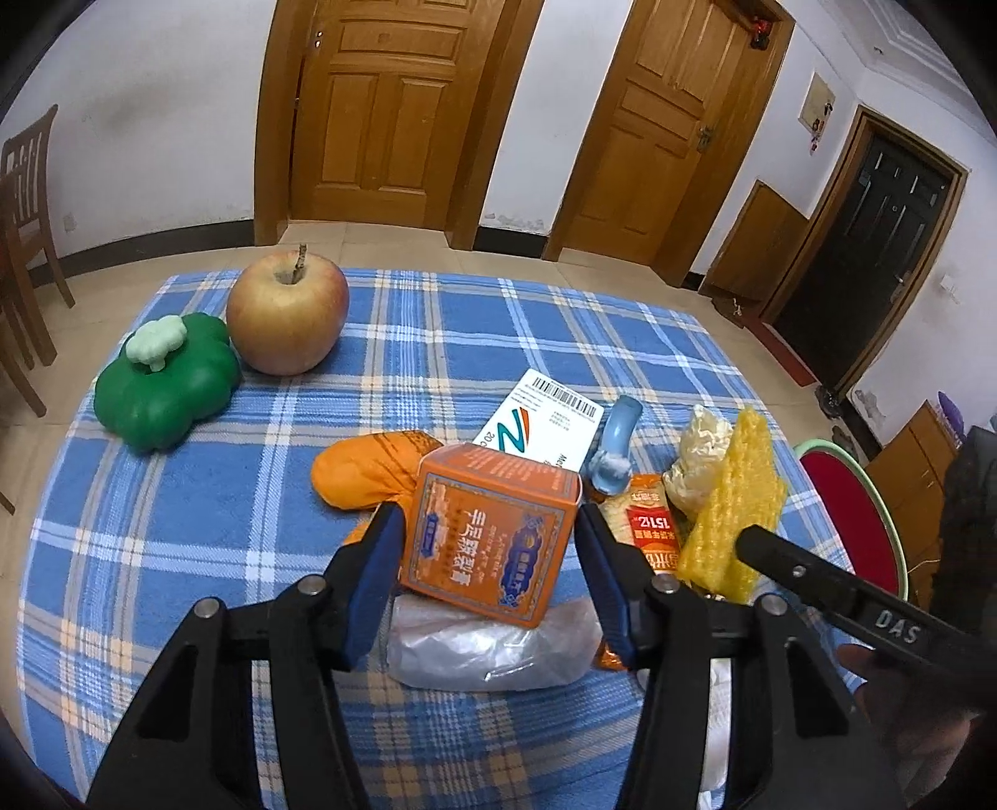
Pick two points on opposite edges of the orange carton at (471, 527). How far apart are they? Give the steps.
Actual span ≈ 4.5 cm
Edge pixels: (413, 511), (563, 553)
Span in pixels = √((563 − 413)² + (553 − 511)²) = 156 px
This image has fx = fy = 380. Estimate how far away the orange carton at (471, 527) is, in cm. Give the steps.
Depth = focal length × actual span ÷ span in pixels = 380 × 4.5 ÷ 156 = 11.0 cm
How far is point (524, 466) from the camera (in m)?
0.125
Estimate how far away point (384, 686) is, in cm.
10.7
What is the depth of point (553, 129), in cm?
126.7
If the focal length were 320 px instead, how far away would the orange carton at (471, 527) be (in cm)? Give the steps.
Depth = focal length × actual span ÷ span in pixels = 320 × 4.5 ÷ 156 = 9.2 cm
